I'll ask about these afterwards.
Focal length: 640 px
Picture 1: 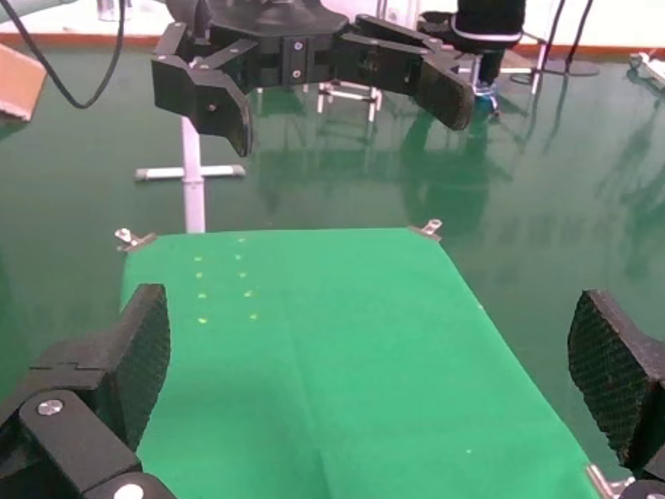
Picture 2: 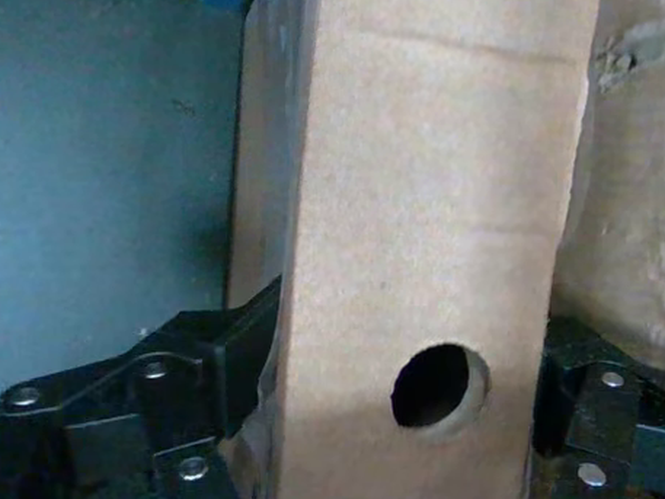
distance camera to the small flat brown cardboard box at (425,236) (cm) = 11.5
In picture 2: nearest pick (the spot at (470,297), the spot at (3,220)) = spot at (470,297)
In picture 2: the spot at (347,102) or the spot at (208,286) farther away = spot at (208,286)
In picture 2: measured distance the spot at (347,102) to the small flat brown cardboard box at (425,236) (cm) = 2.7
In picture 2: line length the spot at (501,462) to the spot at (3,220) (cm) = 19.8
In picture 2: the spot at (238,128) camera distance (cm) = 25.2
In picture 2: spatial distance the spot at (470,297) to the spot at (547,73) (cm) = 4.3
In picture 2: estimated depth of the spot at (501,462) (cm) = 12.3
